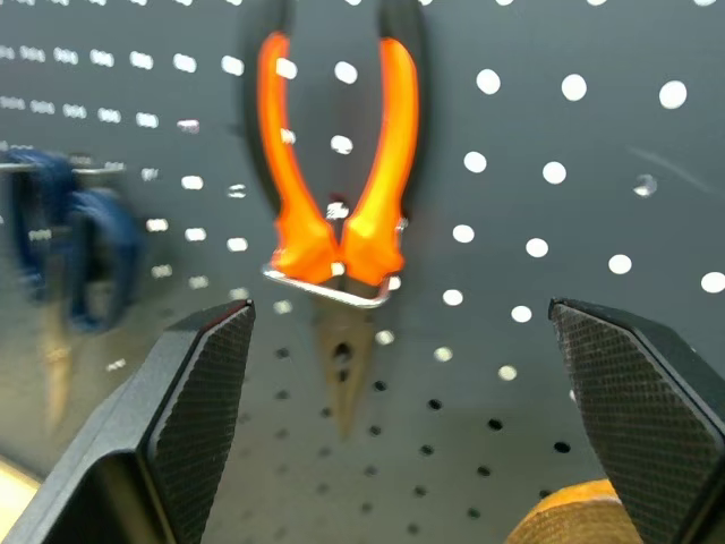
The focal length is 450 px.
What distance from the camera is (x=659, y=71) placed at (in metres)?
0.118

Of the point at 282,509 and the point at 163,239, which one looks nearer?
the point at 163,239

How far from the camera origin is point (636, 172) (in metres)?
0.127

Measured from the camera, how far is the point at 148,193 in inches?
7.72

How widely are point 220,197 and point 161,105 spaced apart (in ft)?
0.143

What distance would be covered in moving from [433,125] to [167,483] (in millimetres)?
122

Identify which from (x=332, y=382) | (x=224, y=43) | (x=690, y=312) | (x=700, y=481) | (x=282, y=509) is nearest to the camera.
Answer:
(x=700, y=481)

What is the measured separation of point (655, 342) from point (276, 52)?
13.2 centimetres

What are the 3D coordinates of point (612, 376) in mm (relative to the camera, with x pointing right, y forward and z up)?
(46, 81, -19)

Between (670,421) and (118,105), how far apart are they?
213 mm

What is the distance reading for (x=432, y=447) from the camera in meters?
0.185

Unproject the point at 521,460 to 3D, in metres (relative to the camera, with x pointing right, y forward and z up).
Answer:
(0.063, 0.170, -0.072)

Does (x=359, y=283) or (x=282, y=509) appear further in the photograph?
(x=282, y=509)

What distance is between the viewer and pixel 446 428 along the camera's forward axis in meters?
0.179

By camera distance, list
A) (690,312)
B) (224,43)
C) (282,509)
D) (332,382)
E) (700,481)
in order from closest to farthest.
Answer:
(700,481)
(690,312)
(224,43)
(332,382)
(282,509)

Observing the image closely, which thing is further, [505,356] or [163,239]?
[163,239]

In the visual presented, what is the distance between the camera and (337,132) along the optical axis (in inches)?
6.04

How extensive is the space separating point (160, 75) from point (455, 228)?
130 millimetres

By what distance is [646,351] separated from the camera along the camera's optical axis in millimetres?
73

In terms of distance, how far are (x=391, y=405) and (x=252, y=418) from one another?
3.14 inches

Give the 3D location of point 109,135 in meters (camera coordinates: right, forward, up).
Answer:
(-0.109, 0.195, 0.061)

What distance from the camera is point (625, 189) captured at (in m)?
0.130

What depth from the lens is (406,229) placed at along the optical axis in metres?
0.157
